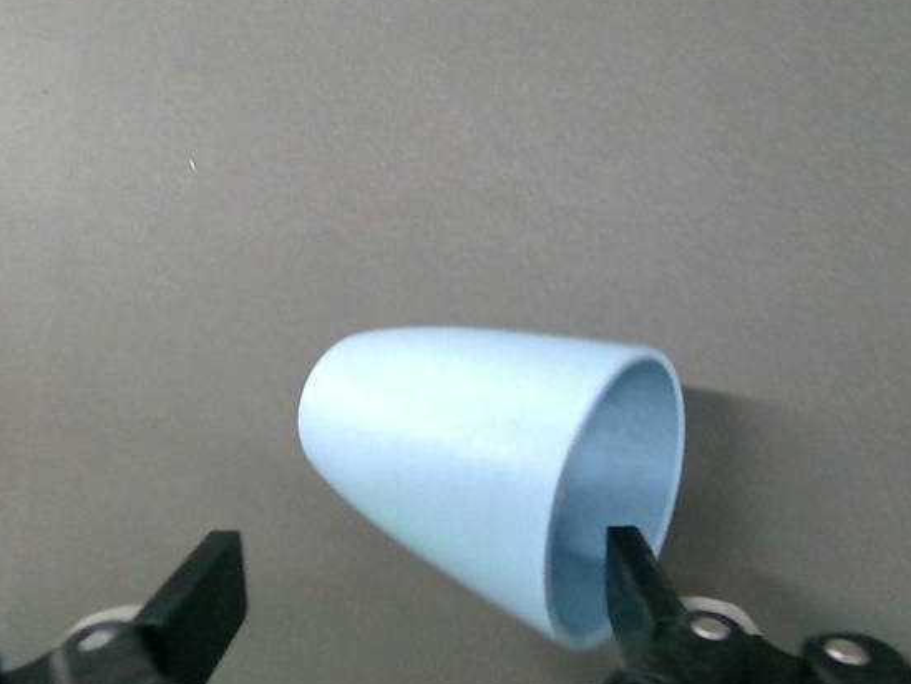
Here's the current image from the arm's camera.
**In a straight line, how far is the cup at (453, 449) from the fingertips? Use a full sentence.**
The gap between the jaw tips and the cup at (453, 449) is about 3.4cm.

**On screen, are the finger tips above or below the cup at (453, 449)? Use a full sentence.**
In the photo, the finger tips are below the cup at (453, 449).

